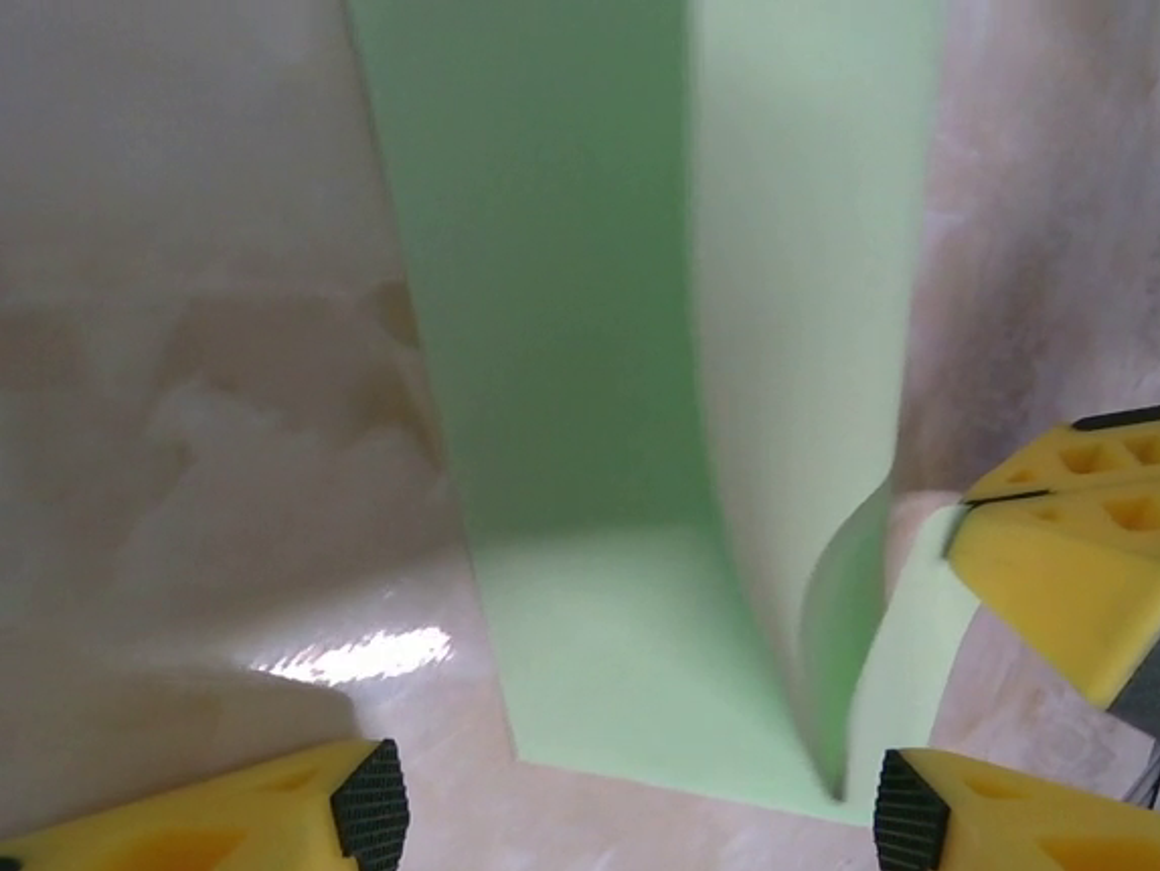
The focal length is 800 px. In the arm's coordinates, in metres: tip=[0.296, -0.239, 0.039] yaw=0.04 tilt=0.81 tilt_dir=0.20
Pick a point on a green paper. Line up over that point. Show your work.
Green paper: at (573, 142)
Where the gripper would land: (512, 700)
Offset right in the image ≈ 0.012 m
Offset up in the image ≈ 0.071 m
Image right, in the arm's axes = (cos(yaw), sin(yaw)) = (cos(0.04), sin(0.04)) = (0.999, 0.040)
Image up, in the arm's axes = (-sin(yaw), cos(yaw)) = (-0.040, 0.999)
Move = offset right × image right + offset up × image up = 0.012 × (0.999, 0.040) + 0.071 × (-0.040, 0.999) = (0.009, 0.071) m
Goal = tip + move = (0.296, -0.239) + (0.009, 0.071) = (0.305, -0.168) m
Length of the move = √(0.009² + 0.071²) = 0.072 m
Already lined up (within 0.02 m)? 0.072 ≥ 0.02, so no
